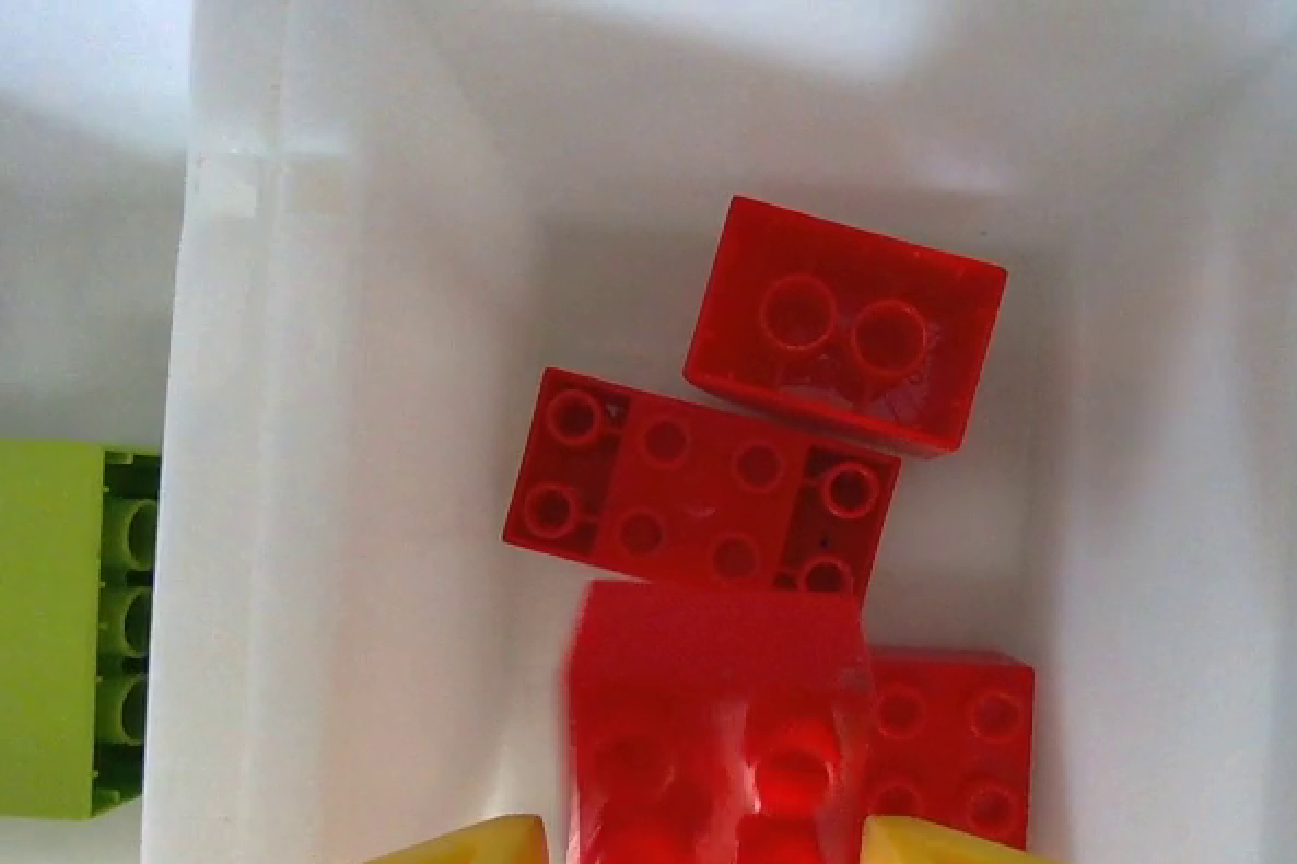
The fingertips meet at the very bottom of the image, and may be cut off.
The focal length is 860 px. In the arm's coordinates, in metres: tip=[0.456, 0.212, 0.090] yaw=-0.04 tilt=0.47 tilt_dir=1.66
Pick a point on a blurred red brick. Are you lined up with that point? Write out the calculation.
Blurred red brick: pixel (711, 701)
Where the gripper would land: (706, 859)
Gap right in the picture ≈ 0.001 m
Gap up in the picture ≈ 0.019 m
Picture right, in the arm's axes = (cos(yaw), sin(yaw)) = (cos(-0.04), sin(-0.04)) = (0.999, -0.040)
Picture up, in the arm's axes = (-sin(yaw), cos(yaw)) = (0.040, 0.999)
Move = gap right × picture right + gap up × picture up = 0.001 × (0.999, -0.040) + 0.019 × (0.040, 0.999) = (0.002, 0.019) m
New position = tip + move = (0.456, 0.212) + (0.002, 0.019) = (0.458, 0.231) m
Distance to move = √(0.002² + 0.019²) = 0.019 m
Lined up (within 0.02 m)? 0.019 < 0.02, so yes
